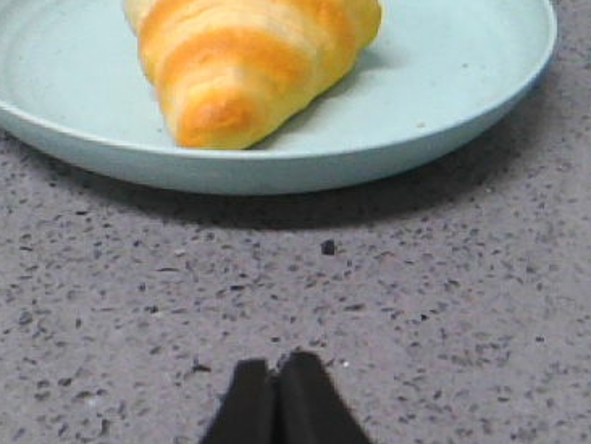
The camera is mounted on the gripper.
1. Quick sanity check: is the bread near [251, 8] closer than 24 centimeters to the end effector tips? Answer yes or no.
Yes.
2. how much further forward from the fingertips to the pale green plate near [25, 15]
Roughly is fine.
19 centimeters.
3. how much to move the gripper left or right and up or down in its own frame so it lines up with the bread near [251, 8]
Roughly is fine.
1 centimeter to the left and 4 centimeters up.
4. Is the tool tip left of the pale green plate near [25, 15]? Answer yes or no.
No.
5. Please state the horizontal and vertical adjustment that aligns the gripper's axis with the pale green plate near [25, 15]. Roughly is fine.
9 centimeters to the left and 3 centimeters up.
